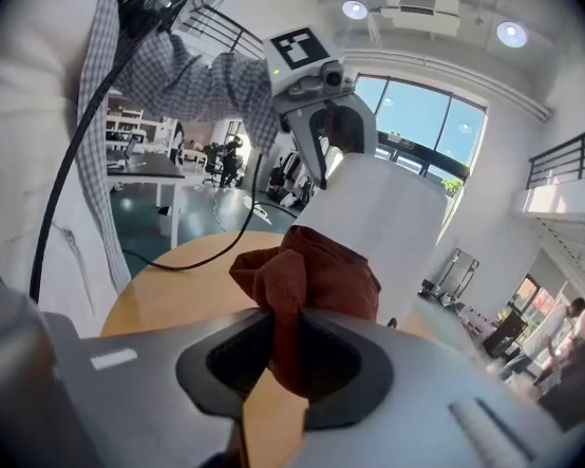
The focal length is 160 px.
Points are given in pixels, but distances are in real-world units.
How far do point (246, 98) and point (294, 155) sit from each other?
4056 millimetres

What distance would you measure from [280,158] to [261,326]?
4.607 m

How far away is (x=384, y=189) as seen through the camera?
0.134 meters

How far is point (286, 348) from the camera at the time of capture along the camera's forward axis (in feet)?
0.298

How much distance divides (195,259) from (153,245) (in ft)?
4.191

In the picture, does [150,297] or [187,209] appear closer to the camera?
[150,297]

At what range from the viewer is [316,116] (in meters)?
0.160

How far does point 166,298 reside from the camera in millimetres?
282

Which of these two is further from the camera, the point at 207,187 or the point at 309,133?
the point at 207,187

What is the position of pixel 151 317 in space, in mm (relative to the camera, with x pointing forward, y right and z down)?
(229, -276, 166)

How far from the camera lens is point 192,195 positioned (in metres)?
2.628

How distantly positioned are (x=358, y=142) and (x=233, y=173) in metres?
4.753

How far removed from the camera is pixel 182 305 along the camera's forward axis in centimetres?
28.8

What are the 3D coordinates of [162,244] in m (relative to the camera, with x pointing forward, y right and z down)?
(1.261, -1.239, 0.106)

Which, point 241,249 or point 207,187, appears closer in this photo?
point 241,249

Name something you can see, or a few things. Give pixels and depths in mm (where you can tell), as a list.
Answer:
- cloth [308, 276]
- shade [392, 219]: 132 mm

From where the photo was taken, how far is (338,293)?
0.370 feet

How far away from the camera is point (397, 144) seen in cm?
288.5
